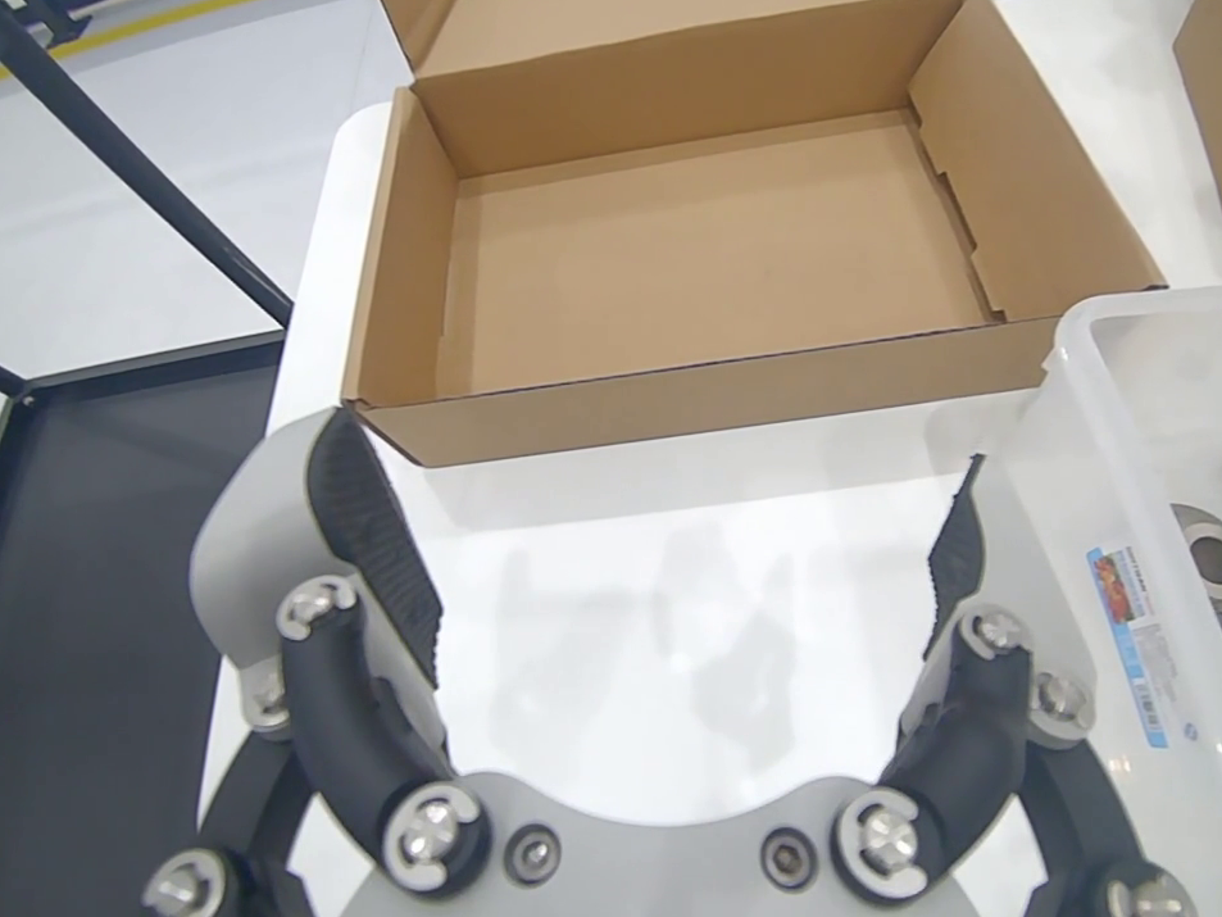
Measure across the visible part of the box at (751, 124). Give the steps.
Actual span ≈ 31.7 cm
Edges: (381, 175), (1043, 85)
Apparent span = √((1043 - 381)² + (175 - 85)²) = 668 px
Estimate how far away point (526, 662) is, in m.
0.257
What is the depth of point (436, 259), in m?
0.334
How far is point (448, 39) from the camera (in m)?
0.362
